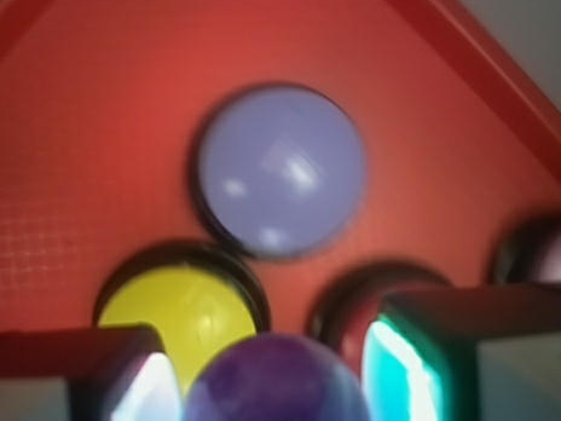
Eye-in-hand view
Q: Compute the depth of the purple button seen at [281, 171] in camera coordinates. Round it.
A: 6 in.
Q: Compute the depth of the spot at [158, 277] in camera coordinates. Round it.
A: 6 in.
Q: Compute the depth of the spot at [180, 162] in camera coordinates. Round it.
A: 7 in.
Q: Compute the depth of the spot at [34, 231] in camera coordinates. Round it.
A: 7 in.
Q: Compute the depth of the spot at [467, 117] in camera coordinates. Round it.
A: 8 in.
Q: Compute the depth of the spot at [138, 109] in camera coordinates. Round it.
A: 7 in.
